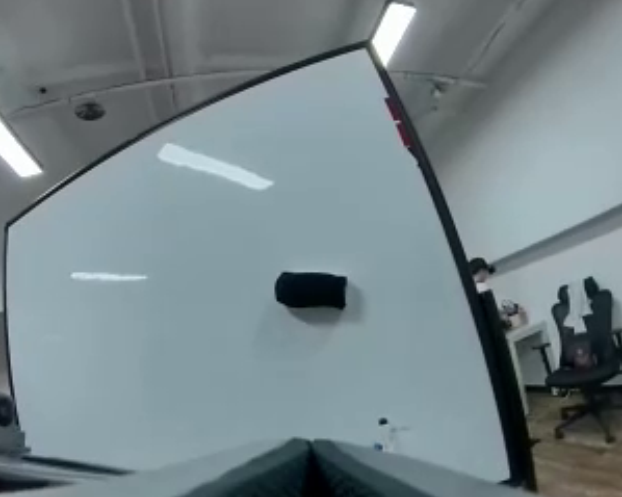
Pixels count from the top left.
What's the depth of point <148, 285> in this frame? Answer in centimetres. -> 60.9 centimetres, roughly.
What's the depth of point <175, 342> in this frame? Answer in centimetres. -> 56.5 centimetres, roughly.
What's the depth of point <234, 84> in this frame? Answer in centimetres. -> 264.3 centimetres, roughly.
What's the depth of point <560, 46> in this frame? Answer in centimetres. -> 197.7 centimetres, roughly.
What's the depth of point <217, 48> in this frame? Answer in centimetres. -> 231.2 centimetres, roughly.
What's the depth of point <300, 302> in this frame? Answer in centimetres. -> 50.5 centimetres, roughly.
